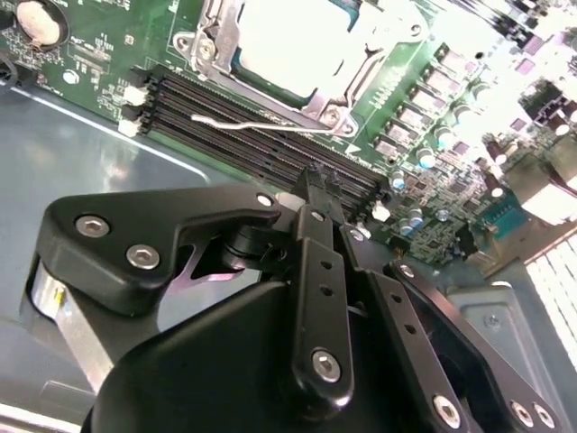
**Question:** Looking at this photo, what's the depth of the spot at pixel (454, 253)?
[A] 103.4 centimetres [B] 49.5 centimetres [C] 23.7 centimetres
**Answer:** [C]

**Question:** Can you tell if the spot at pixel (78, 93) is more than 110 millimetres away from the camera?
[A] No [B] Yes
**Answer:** [B]

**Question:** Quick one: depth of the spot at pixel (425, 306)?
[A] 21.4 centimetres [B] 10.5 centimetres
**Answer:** [B]

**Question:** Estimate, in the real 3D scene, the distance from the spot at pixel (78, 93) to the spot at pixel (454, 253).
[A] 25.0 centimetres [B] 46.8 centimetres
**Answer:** [A]

